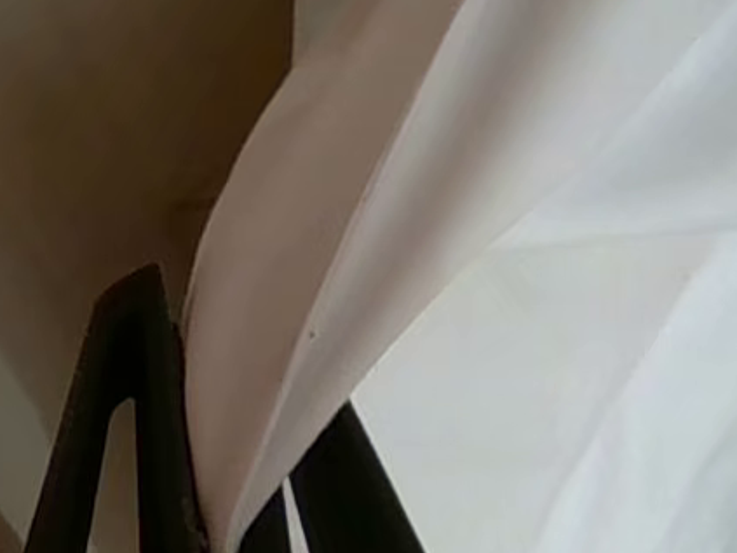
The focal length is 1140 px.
Relative to the camera, the point at (x=154, y=81) sits at a depth of 98.0 cm.
The distance between the lens and the point at (x=666, y=518) is 67.3 cm.
Of the point at (x=668, y=276) and the point at (x=61, y=110), the lower depth value goes to the point at (x=668, y=276).
The distance separating the point at (x=666, y=518) and the point at (x=147, y=157) is roughly 52.1 cm.
